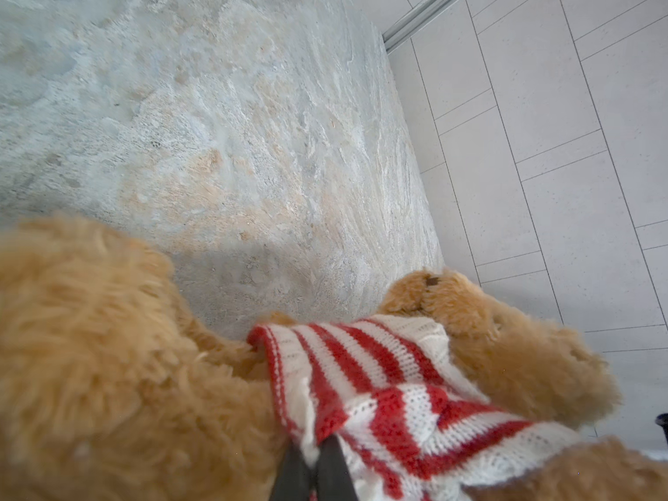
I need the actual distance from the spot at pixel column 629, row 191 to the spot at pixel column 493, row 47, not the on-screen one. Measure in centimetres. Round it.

approximately 37 cm

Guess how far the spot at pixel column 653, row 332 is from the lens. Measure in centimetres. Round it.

approximately 55 cm

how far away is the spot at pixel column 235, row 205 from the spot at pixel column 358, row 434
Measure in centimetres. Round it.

approximately 19 cm

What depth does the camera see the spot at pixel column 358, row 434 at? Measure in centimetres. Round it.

approximately 9 cm

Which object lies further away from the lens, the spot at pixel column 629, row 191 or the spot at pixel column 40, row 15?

the spot at pixel column 629, row 191

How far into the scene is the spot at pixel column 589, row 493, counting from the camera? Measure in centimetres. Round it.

approximately 9 cm

